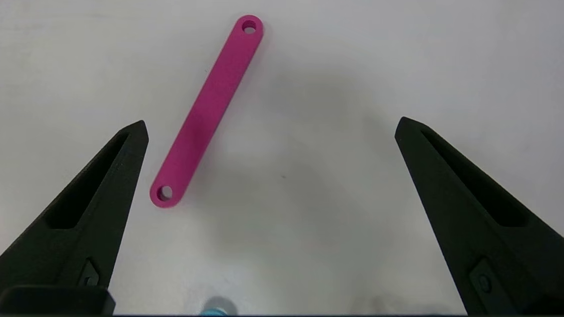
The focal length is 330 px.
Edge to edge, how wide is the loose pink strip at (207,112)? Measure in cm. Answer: 1.9 centimeters.
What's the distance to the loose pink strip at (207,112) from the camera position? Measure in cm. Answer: 19.1 centimeters.
